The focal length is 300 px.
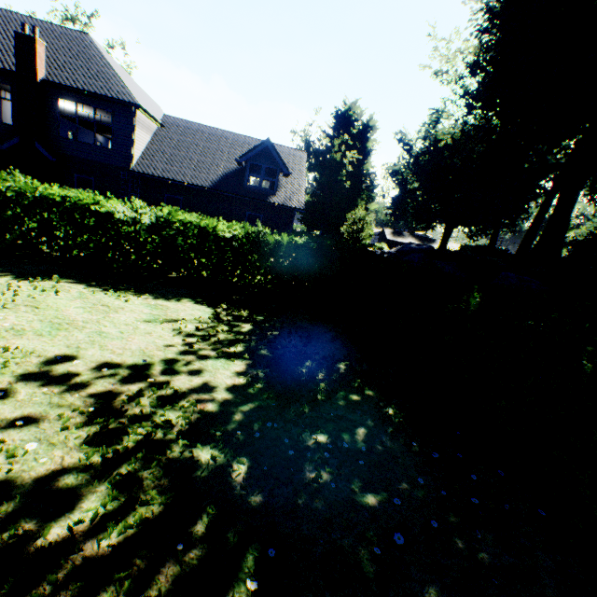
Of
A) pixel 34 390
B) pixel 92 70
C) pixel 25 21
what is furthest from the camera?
pixel 25 21

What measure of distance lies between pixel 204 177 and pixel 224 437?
1811 centimetres

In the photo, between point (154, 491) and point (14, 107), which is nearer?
point (154, 491)

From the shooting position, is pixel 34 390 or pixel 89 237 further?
pixel 89 237

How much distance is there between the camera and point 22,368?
15.0 ft

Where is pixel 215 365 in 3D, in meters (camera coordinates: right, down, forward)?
(-1.60, 1.28, 5.73)

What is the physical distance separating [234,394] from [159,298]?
4.79 metres

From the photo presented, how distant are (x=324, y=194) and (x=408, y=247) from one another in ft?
99.2

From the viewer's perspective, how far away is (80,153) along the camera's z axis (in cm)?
1714

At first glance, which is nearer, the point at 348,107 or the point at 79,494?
the point at 79,494

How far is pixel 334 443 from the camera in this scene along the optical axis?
4.34 m

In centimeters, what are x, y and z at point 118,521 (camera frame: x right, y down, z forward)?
(-167, 207, 277)

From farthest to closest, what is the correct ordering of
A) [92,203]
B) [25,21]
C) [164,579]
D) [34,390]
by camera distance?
[25,21] > [92,203] > [34,390] > [164,579]

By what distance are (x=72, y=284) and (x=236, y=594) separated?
8.46 m

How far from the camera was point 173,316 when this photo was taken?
752cm

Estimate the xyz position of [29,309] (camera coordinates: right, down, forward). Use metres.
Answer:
(-5.68, 0.23, 6.30)

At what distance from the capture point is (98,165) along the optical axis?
57.2ft

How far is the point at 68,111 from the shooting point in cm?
2205

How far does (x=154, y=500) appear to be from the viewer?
2.97 m

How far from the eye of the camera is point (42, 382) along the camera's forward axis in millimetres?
4375

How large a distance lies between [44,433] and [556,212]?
4173 cm

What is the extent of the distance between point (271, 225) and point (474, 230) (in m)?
60.9

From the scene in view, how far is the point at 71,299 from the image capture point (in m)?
7.18
